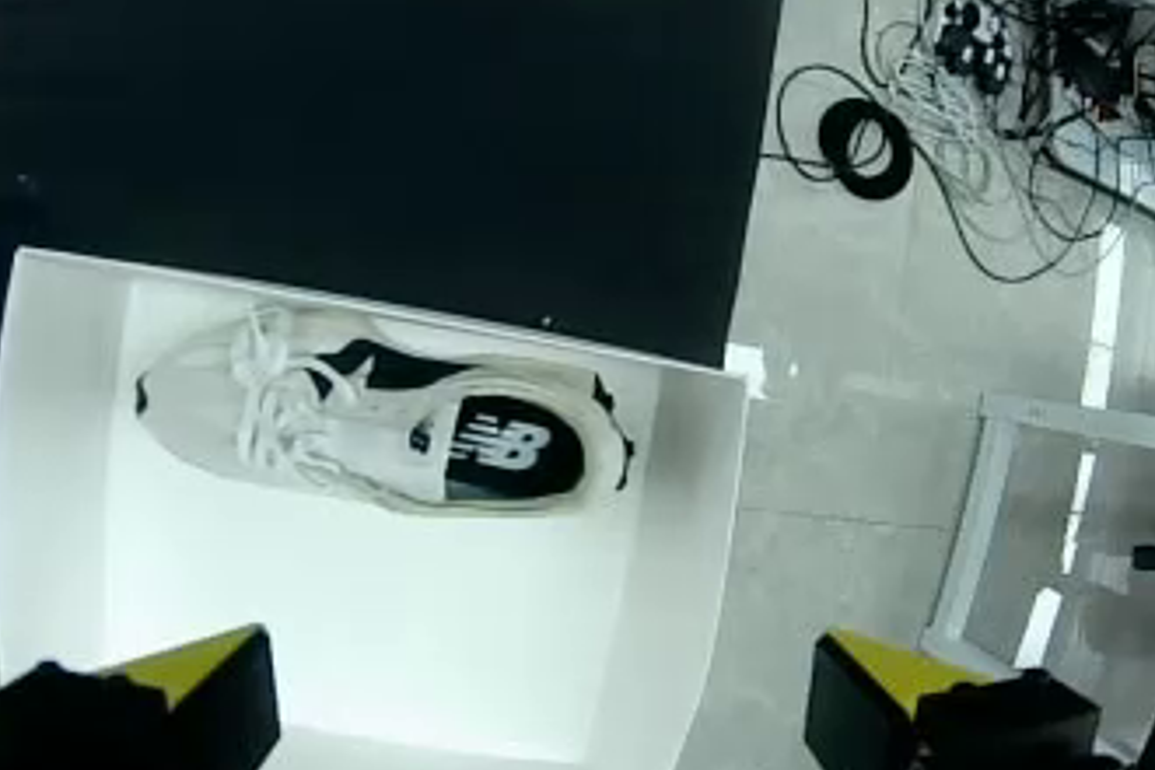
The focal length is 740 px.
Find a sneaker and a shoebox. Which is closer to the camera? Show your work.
Sneaker: at (302, 400), depth ≈ 38.3 cm
Shoebox: at (491, 677), depth ≈ 48.1 cm
Depths: 38.3 < 48.1
Closer: sneaker
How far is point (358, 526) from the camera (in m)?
0.465
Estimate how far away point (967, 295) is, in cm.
130.6
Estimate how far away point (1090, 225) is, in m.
1.316
